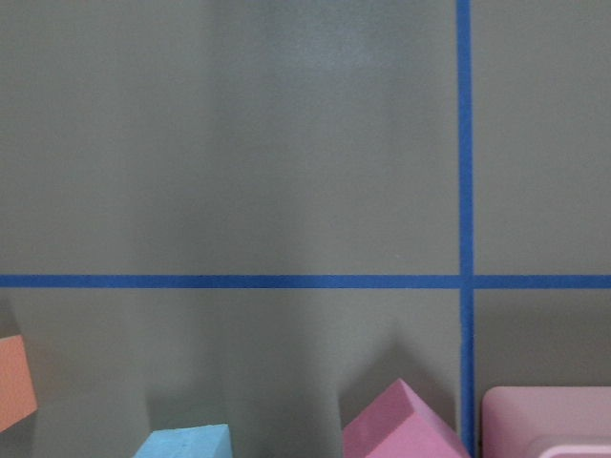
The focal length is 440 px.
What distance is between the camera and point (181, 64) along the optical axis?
33.1 cm

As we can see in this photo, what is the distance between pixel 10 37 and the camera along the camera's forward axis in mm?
338

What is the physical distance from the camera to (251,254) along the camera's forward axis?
0.332 metres

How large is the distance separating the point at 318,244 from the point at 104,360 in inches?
7.41

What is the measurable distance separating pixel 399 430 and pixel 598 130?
251mm

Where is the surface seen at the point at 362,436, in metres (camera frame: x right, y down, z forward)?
(0.038, 0.140, 0.295)

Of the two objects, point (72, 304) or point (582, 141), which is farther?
point (72, 304)

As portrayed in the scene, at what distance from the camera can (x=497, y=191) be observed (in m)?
0.319

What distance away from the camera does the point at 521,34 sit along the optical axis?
0.316 metres

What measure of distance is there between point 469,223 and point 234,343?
0.196m

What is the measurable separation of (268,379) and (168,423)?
0.086 metres

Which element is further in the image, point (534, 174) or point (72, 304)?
point (72, 304)

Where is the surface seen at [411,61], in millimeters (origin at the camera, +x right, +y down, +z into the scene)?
(77, -121, 321)

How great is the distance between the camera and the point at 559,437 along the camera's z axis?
0.239 meters

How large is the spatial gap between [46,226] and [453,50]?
1.097 feet

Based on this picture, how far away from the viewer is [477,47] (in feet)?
1.042

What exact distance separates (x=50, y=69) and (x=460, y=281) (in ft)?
1.147

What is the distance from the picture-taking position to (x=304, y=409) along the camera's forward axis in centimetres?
33.3

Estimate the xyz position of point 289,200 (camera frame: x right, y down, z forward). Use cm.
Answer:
(-1.2, -2.0, 32.9)

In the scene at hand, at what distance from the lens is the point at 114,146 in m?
0.336
